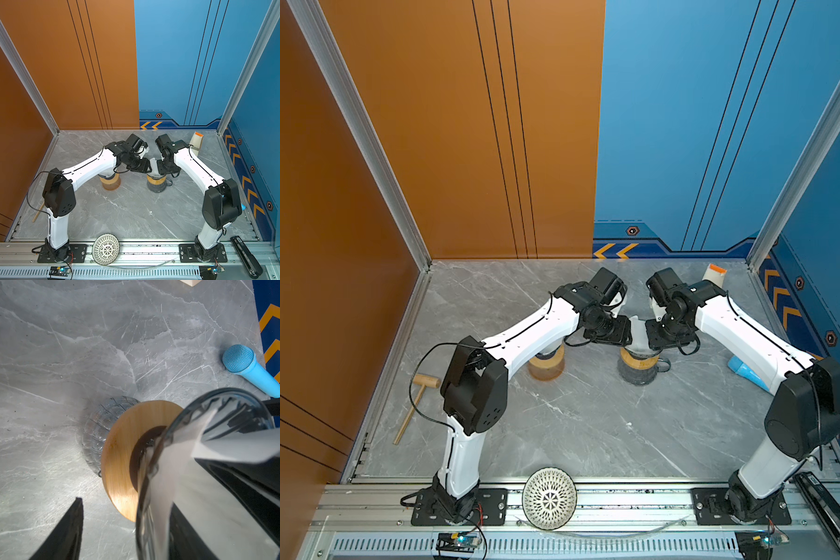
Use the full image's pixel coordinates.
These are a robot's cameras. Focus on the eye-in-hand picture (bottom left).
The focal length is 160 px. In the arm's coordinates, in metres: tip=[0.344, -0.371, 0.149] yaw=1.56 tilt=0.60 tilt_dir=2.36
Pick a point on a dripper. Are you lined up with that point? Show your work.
Dripper: pixel (121, 454)
Spot straight below the gripper: (105, 486)
Error right in the image ≈ 0.012 m
Error up in the image ≈ 0.022 m
Image right, in the arm's axes = (cos(yaw), sin(yaw)) = (cos(1.56), sin(1.56)) = (0.011, 1.000)
Image up, in the arm's axes = (-sin(yaw), cos(yaw)) = (-1.000, 0.011)
Move = error right × image right + error up × image up = 0.012 × (0.011, 1.000) + 0.022 × (-1.000, 0.011) = (-0.022, 0.012) m
Target = tip + move = (0.344, -0.371) + (-0.022, 0.012) = (0.322, -0.359) m
Distance to move = √((-0.022)² + 0.012²) = 0.025 m
Lined up (within 0.02 m)? 0.025 ≥ 0.02, so no
